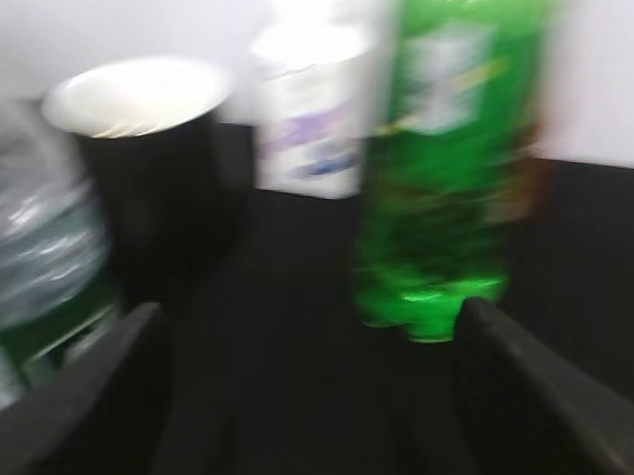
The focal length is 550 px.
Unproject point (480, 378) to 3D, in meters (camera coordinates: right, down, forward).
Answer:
(0.031, 0.026, 0.104)

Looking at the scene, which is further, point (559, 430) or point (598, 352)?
point (598, 352)

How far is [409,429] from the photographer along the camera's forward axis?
0.243m

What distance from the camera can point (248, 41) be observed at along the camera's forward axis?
0.459 metres

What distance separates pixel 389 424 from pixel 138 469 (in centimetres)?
16.2

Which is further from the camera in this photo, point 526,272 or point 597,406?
point 526,272

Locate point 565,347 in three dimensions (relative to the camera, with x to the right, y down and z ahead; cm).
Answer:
(12.2, 5.4, 27.2)

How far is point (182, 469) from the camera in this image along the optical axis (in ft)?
0.773

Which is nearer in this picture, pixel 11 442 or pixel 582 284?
pixel 11 442

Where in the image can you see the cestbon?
[21, 262]

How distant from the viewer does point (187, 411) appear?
257 mm

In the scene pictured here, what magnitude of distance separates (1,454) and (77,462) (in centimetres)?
1.3

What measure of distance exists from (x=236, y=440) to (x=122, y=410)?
0.160 m

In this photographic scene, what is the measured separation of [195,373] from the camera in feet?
0.895

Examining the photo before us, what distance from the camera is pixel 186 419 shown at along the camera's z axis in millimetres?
253

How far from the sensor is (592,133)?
41.4 cm

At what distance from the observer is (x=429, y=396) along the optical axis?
10.08 inches
